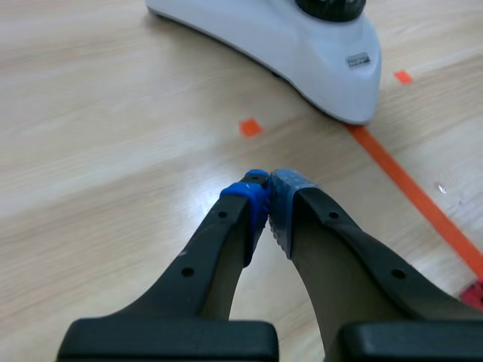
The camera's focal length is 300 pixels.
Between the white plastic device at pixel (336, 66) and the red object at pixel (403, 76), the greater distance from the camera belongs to the red object.
